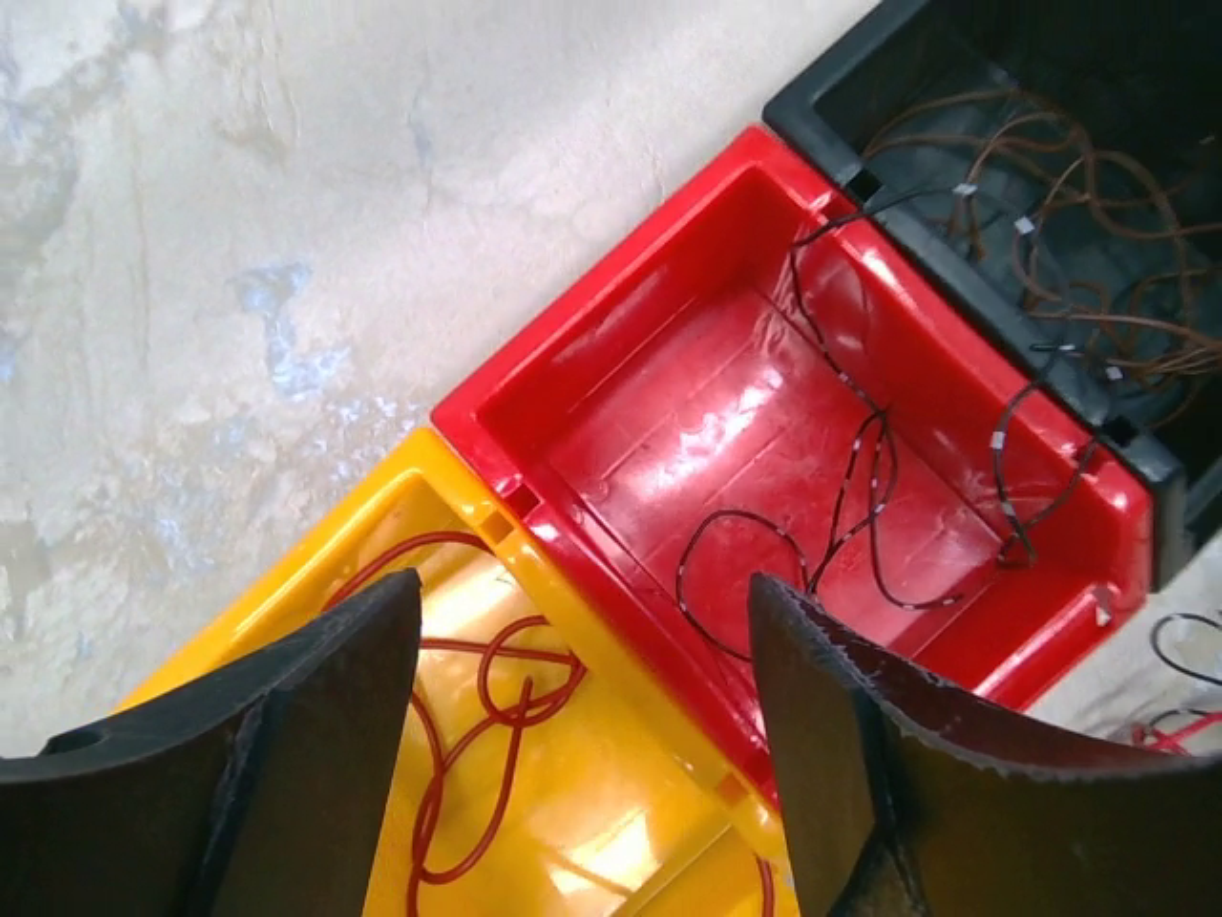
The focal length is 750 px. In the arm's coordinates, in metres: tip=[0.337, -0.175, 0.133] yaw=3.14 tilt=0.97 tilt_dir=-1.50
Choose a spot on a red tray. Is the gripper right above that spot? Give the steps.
Red tray: pixel (669, 396)
Where the gripper would land: (607, 581)
Error right in the image ≈ 0.014 m
Error up in the image ≈ 0.063 m
Image right, in the arm's axes = (cos(yaw), sin(yaw)) = (cos(3.14), sin(3.14)) = (-1.000, 0.002)
Image up, in the arm's axes = (-sin(yaw), cos(yaw)) = (-0.002, -1.000)
Move = error right × image right + error up × image up = 0.014 × (-1.000, 0.002) + 0.063 × (-0.002, -1.000) = (-0.014, -0.063) m
Target = tip + move = (0.337, -0.175) + (-0.014, -0.063) = (0.323, -0.238) m
Distance to move = √((-0.014)² + (-0.063)²) = 0.065 m
Lined up (within 0.02 m)? 0.065 ≥ 0.02, so no
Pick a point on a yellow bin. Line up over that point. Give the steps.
Yellow bin: pixel (608, 830)
Where the gripper would land: (607, 581)
Error right in the image ≈ -0.008 m
Error up in the image ≈ -0.087 m
Image right, in the arm's axes = (cos(yaw), sin(yaw)) = (cos(3.14), sin(3.14)) = (-1.000, 0.002)
Image up, in the arm's axes = (-sin(yaw), cos(yaw)) = (-0.002, -1.000)
Move = error right × image right + error up × image up = -0.008 × (-1.000, 0.002) + (-0.087) × (-0.002, -1.000) = (0.008, 0.087) m
Target = tip + move = (0.337, -0.175) + (0.008, 0.087) = (0.345, -0.088) m
Distance to move = √(0.008² + 0.087²) = 0.087 m
Lined up to begin with (within 0.02 m)? 0.087 ≥ 0.02, so no
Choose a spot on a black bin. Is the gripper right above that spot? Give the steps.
Black bin: pixel (1121, 67)
Where the gripper would land: (607, 581)
Error right in the image ≈ 0.159 m
Error up in the image ≈ 0.159 m
Image right, in the arm's axes = (cos(yaw), sin(yaw)) = (cos(3.14), sin(3.14)) = (-1.000, 0.002)
Image up, in the arm's axes = (-sin(yaw), cos(yaw)) = (-0.002, -1.000)
Move = error right × image right + error up × image up = 0.159 × (-1.000, 0.002) + 0.159 × (-0.002, -1.000) = (-0.159, -0.159) m
Target = tip + move = (0.337, -0.175) + (-0.159, -0.159) = (0.178, -0.334) m
Distance to move = √((-0.159)² + (-0.159)²) = 0.225 m
Lined up (within 0.02 m)? 0.225 ≥ 0.02, so no
